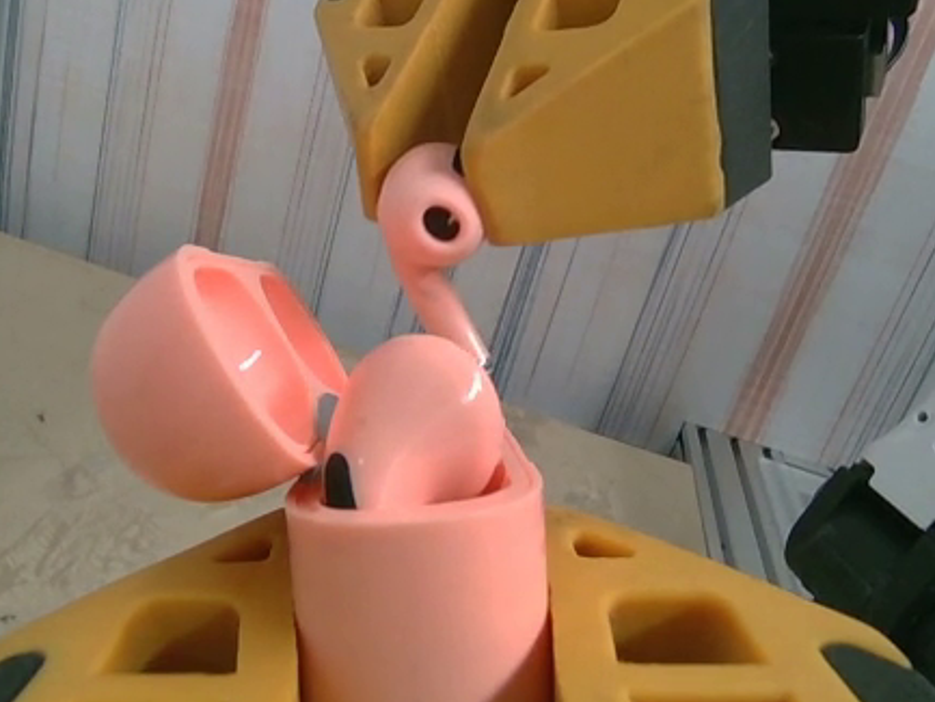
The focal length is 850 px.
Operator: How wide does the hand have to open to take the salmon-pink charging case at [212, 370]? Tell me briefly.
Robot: My estimate is 0.020 meters.
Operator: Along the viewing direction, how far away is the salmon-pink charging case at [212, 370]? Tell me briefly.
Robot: Approximately 0.061 meters.
